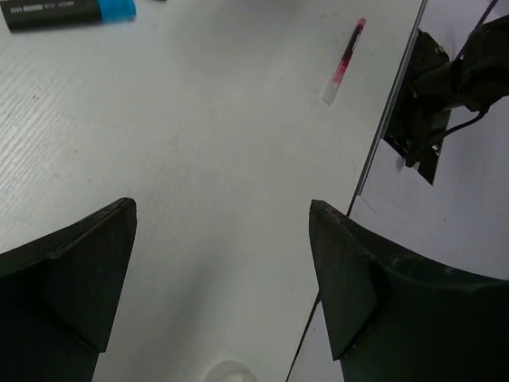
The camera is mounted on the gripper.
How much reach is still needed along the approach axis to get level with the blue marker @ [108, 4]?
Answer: 8.7 inches
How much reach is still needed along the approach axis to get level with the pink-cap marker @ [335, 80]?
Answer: 11.3 inches
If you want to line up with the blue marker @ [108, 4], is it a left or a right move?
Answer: left
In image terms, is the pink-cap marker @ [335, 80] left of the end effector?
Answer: no
